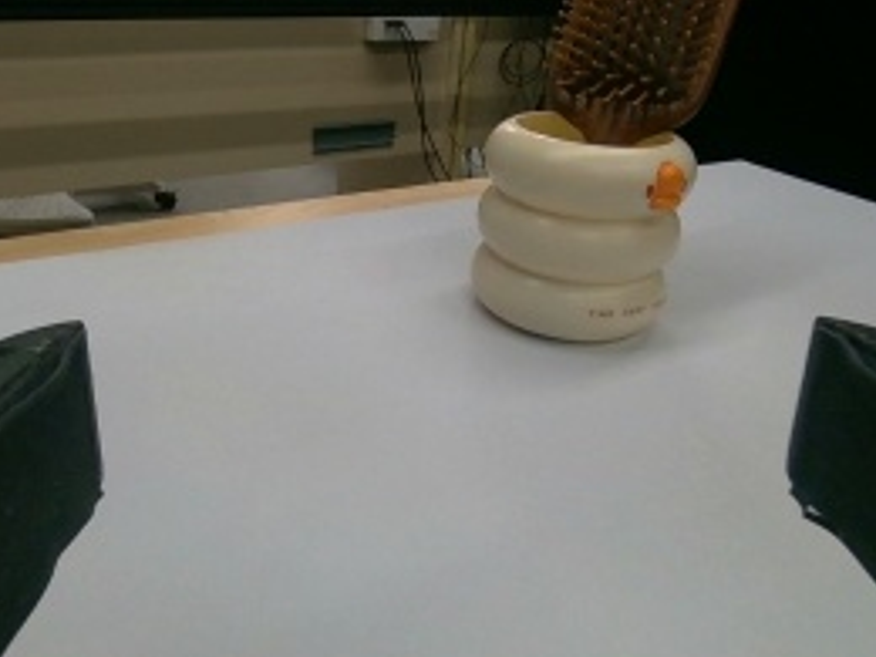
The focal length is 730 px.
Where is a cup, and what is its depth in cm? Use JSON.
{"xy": [577, 227], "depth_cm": 34.2}
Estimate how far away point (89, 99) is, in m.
1.384
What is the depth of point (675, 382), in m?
0.343
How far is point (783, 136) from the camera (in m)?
1.054
